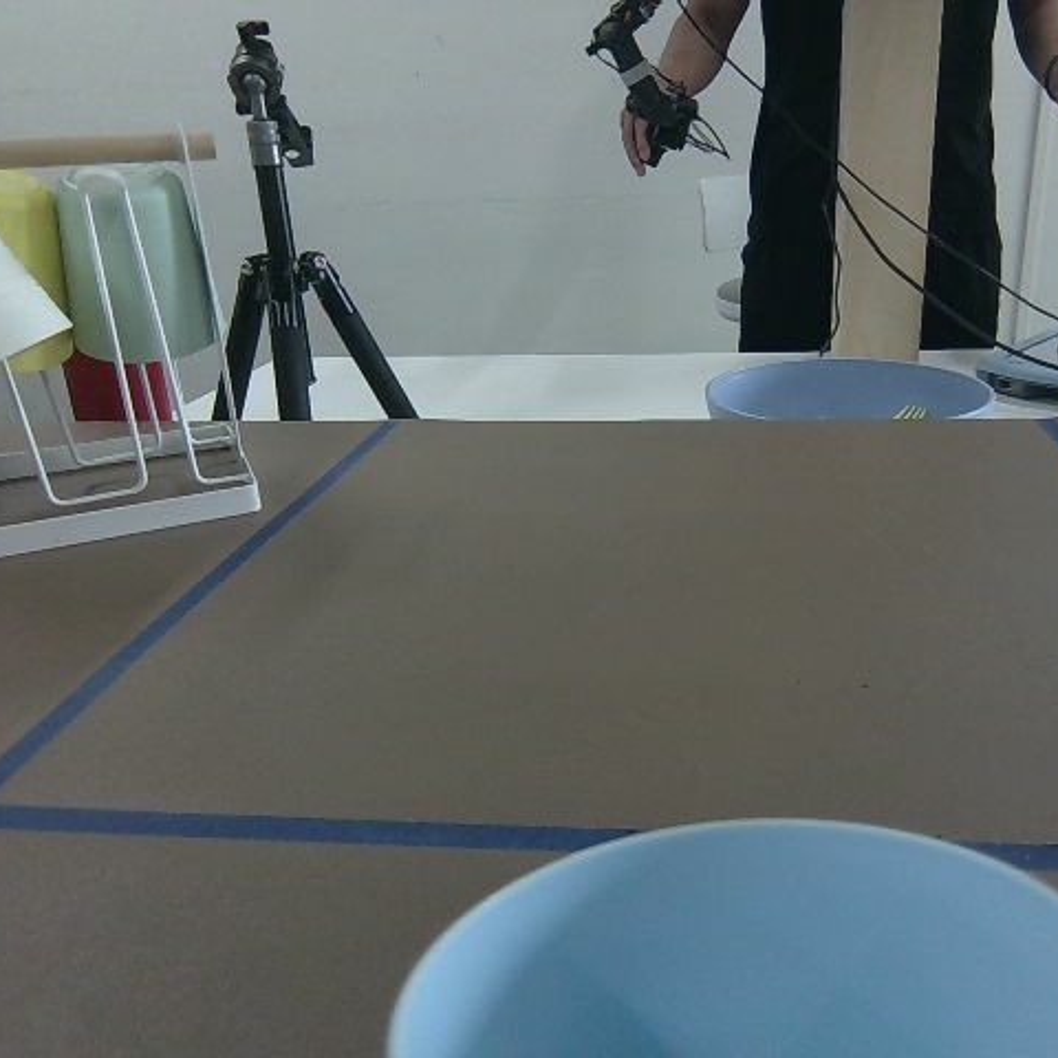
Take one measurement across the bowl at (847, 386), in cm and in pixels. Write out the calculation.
Real size ≈ 19.7 cm
Edge pixels: (706, 389), (990, 389)
Size in the image = 990 - 706 = 284 px
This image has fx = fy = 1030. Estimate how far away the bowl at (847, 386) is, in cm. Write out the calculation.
Depth = focal length · real size / size in the image = 1030 · 19.7 / 284 = 71.4 cm
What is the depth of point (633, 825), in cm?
27.1
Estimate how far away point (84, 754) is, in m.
0.309
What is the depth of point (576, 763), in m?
0.298
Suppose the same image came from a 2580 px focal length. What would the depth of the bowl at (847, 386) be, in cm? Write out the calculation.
Depth = focal length · real size / size in the image = 2580 · 19.7 / 284 = 179.0 cm
